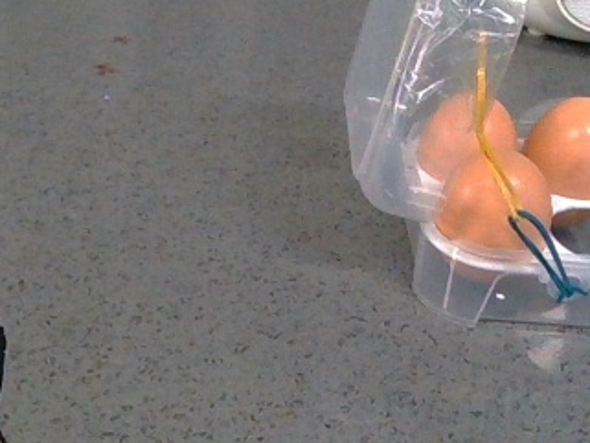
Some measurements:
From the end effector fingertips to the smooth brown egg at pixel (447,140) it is 16.6 cm.
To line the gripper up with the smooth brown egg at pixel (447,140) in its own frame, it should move 6.4 cm to the right and 4.6 cm down.
